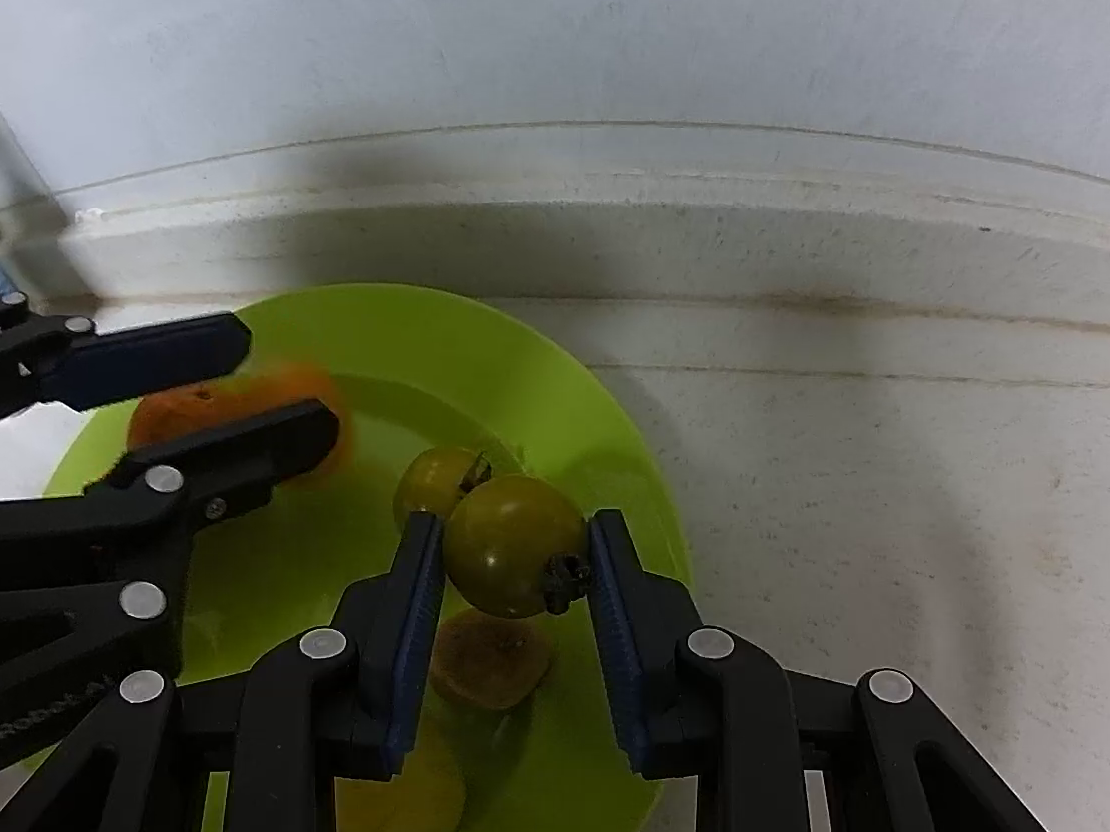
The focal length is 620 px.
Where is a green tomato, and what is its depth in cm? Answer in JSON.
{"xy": [513, 524], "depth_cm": 10.8}
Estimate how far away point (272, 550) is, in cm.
17.1
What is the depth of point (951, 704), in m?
0.115
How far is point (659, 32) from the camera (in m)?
0.148
